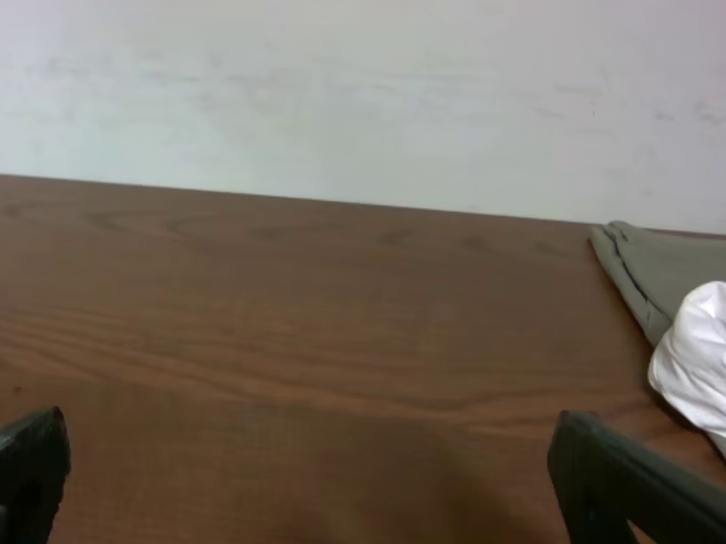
side shift to align with the white fabric located at [723, 361]: right: 26 cm
remaining stroke from the fingertips to the white fabric located at [723, 361]: 18 cm
